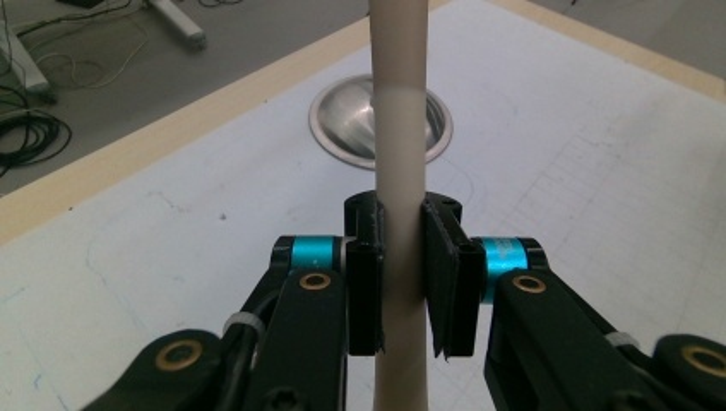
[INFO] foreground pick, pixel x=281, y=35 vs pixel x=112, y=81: Pixel x=112, y=81
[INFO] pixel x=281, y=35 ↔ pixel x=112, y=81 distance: 70 cm
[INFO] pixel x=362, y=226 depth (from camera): 9 cm
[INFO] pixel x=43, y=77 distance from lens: 126 cm
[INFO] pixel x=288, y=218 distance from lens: 31 cm
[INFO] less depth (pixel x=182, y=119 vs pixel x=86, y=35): Pixel x=182, y=119
